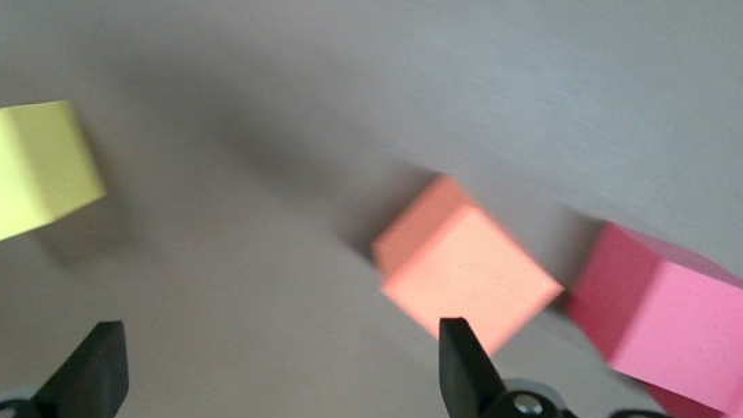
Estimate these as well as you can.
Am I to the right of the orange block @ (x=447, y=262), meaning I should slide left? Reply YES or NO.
NO
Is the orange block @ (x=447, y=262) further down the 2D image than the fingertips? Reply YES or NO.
NO
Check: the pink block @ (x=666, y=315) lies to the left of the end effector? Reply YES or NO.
NO
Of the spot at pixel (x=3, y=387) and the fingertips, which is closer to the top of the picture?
the fingertips
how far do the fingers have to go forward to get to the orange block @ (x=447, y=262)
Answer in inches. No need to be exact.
3
